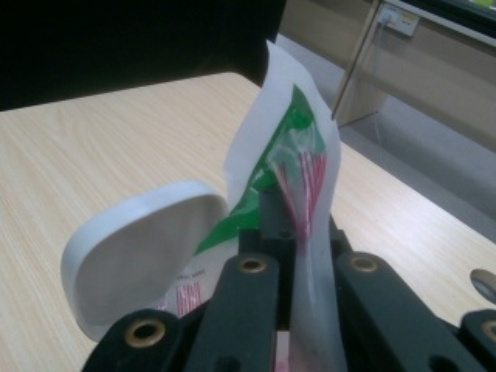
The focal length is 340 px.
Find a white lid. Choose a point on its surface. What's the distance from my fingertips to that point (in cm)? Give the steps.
Where the fingertips would meet: at (282, 205), depth ≈ 11.2 cm
White lid: at (129, 251), depth ≈ 12.9 cm
Ahead = object depth - fingertip depth = 12.9 - 11.2 = 1.7 cm
Right of the fingertips ≈ -5.7 cm
Down from the fingertips ≈ 1.9 cm
Straight-line distance = √(ahead² + right² + down²) = √(1.7² + (-5.7)² + 1.9²) = 6.2 cm
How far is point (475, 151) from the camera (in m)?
2.211
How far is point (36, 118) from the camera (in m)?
0.431
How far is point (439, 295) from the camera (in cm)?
36.2
